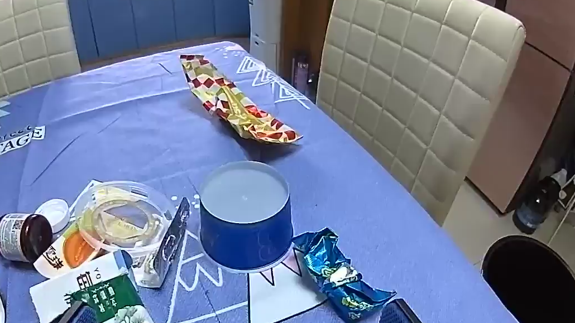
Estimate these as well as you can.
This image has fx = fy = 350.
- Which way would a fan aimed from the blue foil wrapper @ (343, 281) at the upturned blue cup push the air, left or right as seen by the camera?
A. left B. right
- A.
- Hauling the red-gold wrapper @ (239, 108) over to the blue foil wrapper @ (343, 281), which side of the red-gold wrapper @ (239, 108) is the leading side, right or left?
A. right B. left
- A.
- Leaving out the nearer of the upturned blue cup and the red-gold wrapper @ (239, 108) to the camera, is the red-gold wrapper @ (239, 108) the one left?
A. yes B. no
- A.
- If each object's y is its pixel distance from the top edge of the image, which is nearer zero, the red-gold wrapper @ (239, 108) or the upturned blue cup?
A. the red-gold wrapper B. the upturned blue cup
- A.
